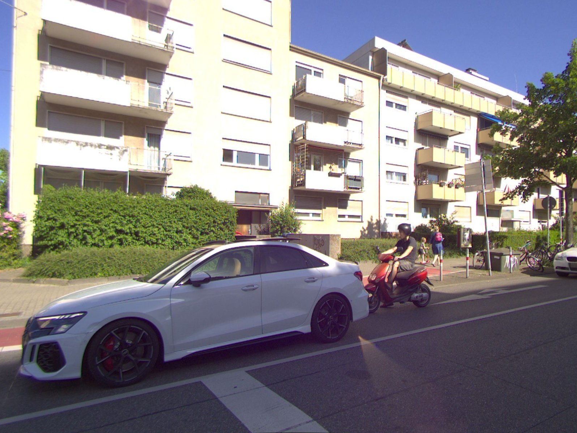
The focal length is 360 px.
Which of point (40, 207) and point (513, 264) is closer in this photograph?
point (40, 207)

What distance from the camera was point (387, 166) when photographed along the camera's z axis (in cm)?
2682

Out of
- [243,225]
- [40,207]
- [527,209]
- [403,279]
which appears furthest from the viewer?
[527,209]

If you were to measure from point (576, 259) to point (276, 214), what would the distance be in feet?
42.7

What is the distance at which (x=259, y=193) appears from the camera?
68.3 feet

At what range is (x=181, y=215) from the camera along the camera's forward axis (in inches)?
549

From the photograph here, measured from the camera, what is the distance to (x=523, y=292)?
27.4ft

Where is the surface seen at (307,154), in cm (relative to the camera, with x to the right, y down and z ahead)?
(138, -428, 2555)

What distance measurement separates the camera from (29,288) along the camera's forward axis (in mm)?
9193

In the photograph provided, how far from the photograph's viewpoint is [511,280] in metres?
10.7

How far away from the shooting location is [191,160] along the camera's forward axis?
61.2 ft

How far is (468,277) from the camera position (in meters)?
11.1

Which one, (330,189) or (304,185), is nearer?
(304,185)

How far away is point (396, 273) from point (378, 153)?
20.2 m

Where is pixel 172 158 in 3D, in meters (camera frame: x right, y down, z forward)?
(-5.84, -2.80, 18.04)

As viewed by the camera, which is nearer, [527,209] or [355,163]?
[355,163]

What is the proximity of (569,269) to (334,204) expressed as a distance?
14.1 metres

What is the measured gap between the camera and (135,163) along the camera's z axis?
56.7 ft

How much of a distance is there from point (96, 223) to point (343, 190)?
52.4 ft

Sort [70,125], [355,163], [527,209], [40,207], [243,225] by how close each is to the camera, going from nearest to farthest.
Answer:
[40,207], [70,125], [243,225], [355,163], [527,209]

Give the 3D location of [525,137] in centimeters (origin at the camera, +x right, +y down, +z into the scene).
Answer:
(1258, -403, 1855)

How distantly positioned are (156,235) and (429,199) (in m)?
22.9

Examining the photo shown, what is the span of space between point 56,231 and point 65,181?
483 centimetres
